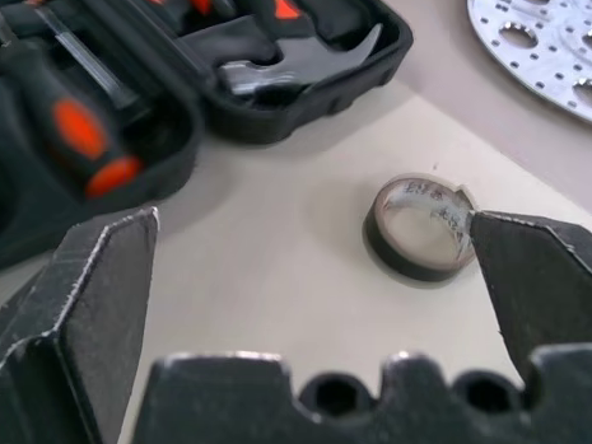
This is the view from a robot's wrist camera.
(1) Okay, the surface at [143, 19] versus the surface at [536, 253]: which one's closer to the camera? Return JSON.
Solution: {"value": "surface at [536, 253]"}
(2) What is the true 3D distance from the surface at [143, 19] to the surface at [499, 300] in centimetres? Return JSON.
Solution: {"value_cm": 21.8}
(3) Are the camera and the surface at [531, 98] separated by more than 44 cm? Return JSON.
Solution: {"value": false}
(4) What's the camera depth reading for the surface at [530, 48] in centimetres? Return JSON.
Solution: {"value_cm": 35.3}
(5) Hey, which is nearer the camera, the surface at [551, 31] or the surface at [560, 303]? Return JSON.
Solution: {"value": "surface at [560, 303]"}
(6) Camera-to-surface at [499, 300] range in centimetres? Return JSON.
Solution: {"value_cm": 9.4}
